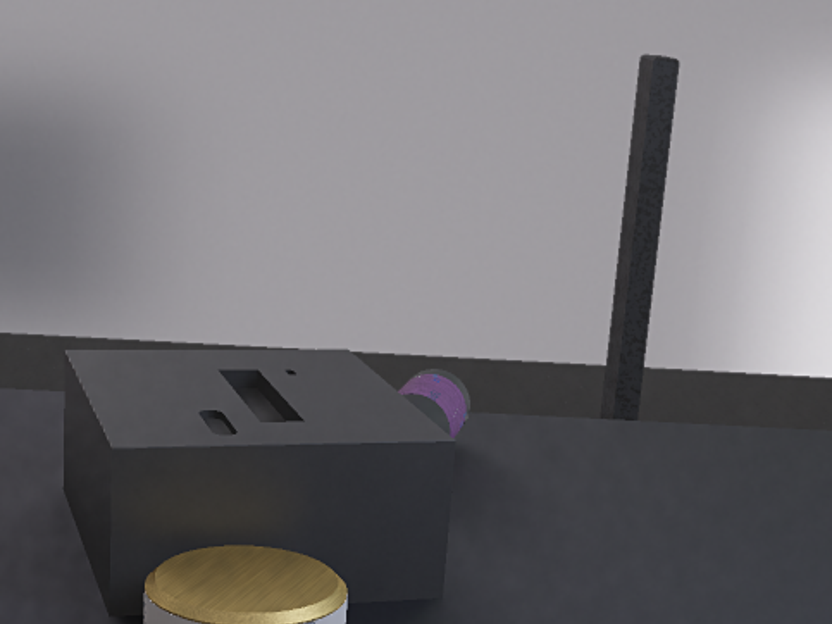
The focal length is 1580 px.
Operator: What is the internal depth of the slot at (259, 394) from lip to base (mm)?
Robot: 10
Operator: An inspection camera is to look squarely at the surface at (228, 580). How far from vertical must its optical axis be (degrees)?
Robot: 0
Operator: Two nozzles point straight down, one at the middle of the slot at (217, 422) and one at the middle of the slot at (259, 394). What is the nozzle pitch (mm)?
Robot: 57
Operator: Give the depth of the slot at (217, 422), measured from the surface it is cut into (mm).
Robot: 4
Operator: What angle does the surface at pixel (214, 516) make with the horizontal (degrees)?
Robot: 90
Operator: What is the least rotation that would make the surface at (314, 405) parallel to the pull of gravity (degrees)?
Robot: 90
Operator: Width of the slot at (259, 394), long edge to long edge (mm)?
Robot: 21
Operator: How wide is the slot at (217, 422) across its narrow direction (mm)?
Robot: 12
